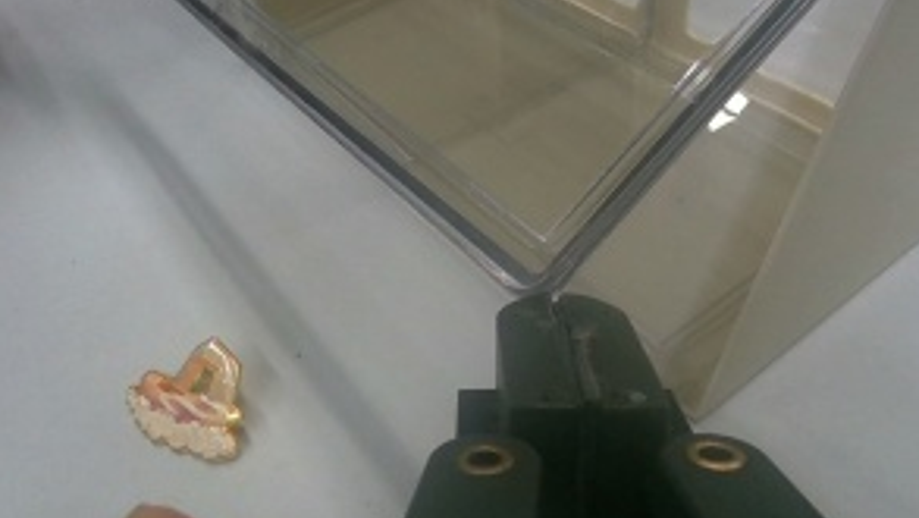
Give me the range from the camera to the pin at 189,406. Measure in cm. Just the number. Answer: 18.0
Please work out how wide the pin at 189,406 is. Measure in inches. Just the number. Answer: 1.1
